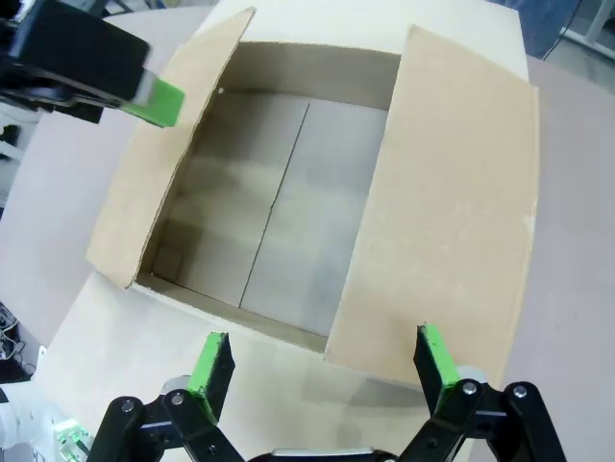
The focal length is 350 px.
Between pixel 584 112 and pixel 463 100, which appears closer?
pixel 463 100

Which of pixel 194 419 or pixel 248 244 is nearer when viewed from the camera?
pixel 194 419

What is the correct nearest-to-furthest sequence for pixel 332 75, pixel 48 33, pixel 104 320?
pixel 48 33, pixel 104 320, pixel 332 75

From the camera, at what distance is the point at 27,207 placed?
0.462 meters

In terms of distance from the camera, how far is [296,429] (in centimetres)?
21.1

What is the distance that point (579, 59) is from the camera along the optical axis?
1.173m

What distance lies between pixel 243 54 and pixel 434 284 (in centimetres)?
28.5

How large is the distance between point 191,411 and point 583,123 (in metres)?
0.467

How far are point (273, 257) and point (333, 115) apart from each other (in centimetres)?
16.6

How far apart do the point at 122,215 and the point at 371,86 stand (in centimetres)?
25.7

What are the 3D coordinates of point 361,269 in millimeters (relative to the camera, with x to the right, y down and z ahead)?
(30, 17, 191)

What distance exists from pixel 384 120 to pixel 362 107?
1.19 inches

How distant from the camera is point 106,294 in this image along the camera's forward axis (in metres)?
0.268

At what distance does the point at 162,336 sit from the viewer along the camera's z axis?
245mm

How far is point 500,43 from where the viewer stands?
25.3 cm

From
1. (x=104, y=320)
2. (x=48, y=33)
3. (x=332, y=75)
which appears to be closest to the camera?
(x=48, y=33)

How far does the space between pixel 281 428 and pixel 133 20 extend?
677mm

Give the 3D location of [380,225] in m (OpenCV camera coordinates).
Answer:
(0.041, -0.007, 0.195)

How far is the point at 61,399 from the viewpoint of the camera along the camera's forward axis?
0.214m

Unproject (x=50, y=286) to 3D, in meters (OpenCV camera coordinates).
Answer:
(-0.380, 0.071, 0.412)

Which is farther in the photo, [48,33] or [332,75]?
[332,75]

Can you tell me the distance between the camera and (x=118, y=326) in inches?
9.91

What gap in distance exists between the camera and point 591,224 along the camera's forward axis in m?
0.288
